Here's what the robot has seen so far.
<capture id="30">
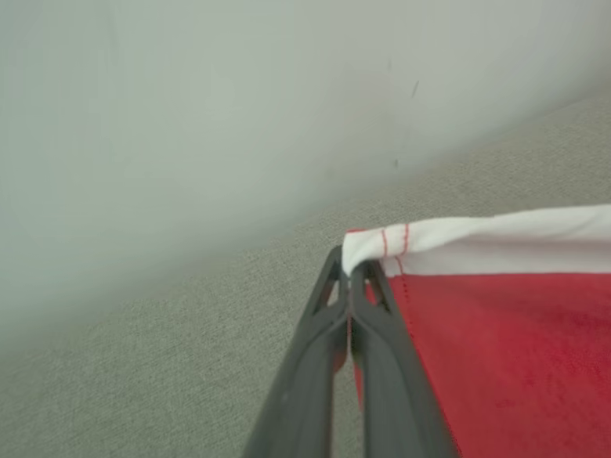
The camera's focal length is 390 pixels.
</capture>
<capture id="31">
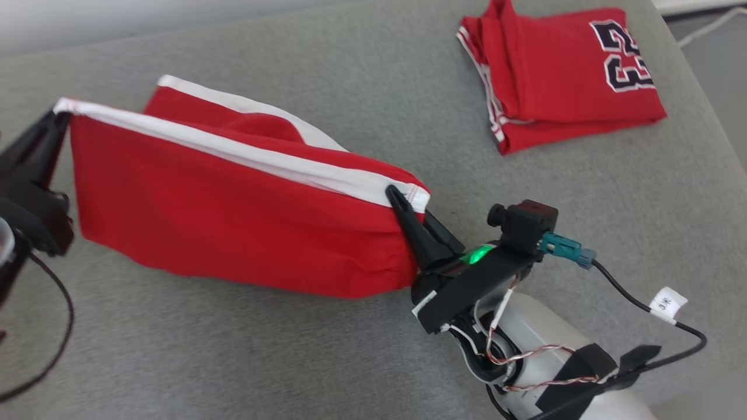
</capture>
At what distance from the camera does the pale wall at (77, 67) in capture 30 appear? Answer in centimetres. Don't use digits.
twenty-six centimetres
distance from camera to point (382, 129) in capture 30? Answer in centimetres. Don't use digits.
thirty-eight centimetres
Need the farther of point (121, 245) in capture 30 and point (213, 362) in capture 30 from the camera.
point (121, 245) in capture 30
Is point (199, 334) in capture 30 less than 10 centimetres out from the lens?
no
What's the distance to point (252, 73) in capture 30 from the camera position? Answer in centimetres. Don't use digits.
thirty centimetres
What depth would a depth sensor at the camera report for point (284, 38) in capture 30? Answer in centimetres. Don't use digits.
thirty centimetres
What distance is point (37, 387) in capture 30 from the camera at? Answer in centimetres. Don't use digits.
twenty-two centimetres
